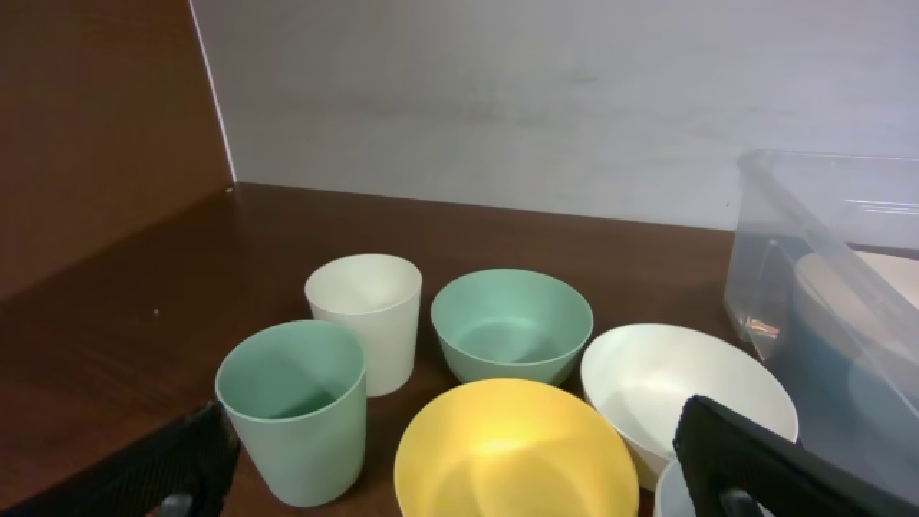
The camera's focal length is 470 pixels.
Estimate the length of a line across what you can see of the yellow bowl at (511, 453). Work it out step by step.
Real span ≈ 11.9 cm
Opposite edges: (398, 448), (625, 448)
Apparent span = 625 - 398 = 227 px
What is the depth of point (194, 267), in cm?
50.4
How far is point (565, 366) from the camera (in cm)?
31.7
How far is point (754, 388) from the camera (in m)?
0.30
